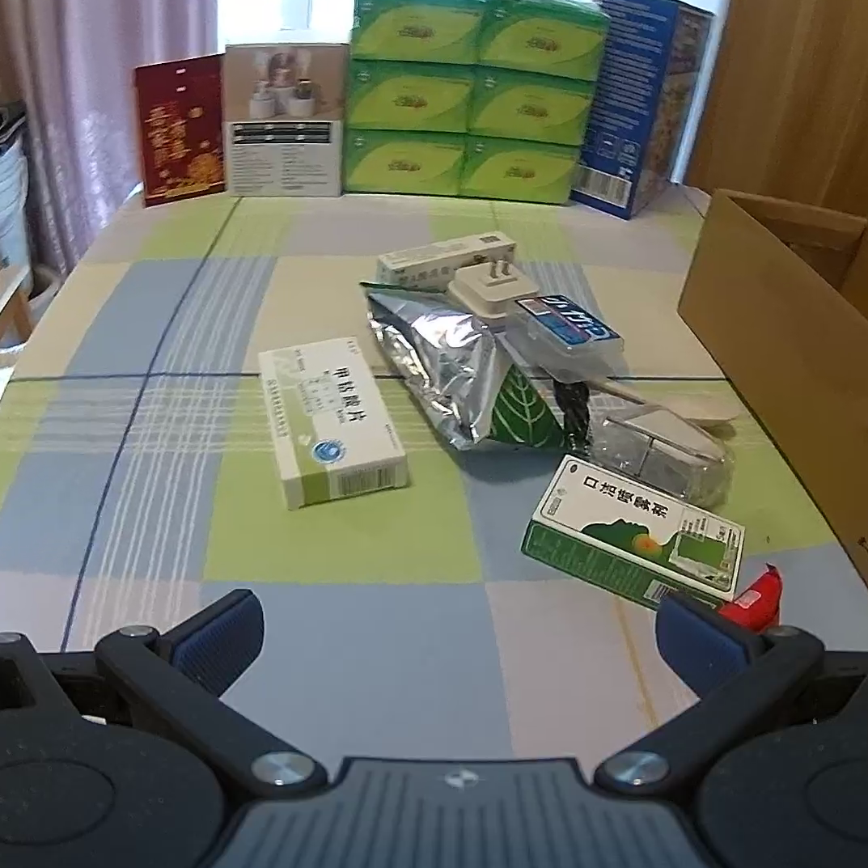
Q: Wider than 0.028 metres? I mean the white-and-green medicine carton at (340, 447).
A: yes
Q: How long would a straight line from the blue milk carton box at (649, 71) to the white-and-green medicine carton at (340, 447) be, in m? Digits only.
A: 0.534
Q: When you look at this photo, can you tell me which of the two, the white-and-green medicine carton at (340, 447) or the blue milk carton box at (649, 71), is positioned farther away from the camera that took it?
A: blue milk carton box
